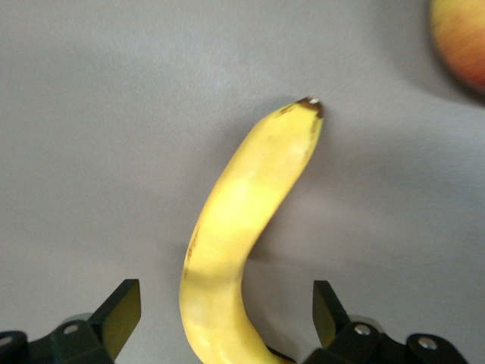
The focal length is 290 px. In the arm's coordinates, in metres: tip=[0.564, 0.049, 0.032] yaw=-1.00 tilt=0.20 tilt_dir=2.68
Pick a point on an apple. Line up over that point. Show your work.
Apple: at (457, 19)
Where the gripper would land: (229, 289)
Error right in the picture ≈ 0.103 m
Error up in the picture ≈ 0.135 m
Picture right, in the arm's axes = (cos(yaw), sin(yaw)) = (cos(-1.00), sin(-1.00)) = (0.540, -0.841)
Picture up, in the arm's axes = (-sin(yaw), cos(yaw)) = (0.841, 0.540)
Move = error right * picture right + error up * picture up = 0.103 * (0.540, -0.841) + 0.135 * (0.841, 0.540) = (0.169, -0.014) m
New position = tip + move = (0.564, 0.049) + (0.169, -0.014) = (0.733, 0.035) m
Length of the move = sqrt(0.169^2 + (-0.014)^2) = 0.170 m
Lined up already (within 0.02 m)? 0.170 >= 0.02, so no
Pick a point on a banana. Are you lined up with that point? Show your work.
Banana: at (271, 157)
Where the gripper would land: (229, 289)
Error right in the picture ≈ 0.025 m
Error up in the picture ≈ 0.076 m
Picture right, in the arm's axes = (cos(yaw), sin(yaw)) = (cos(-1.00), sin(-1.00)) = (0.540, -0.841)
Picture up, in the arm's axes = (-sin(yaw), cos(yaw)) = (0.841, 0.540)
Move = error right * picture right + error up * picture up = 0.025 * (0.540, -0.841) + 0.076 * (0.841, 0.540) = (0.077, 0.020) m
New position = tip + move = (0.564, 0.049) + (0.077, 0.020) = (0.641, 0.069) m
Length of the move = sqrt(0.077^2 + 0.020^2) = 0.080 m
Lined up (within 0.02 m)? 0.080 >= 0.02, so no
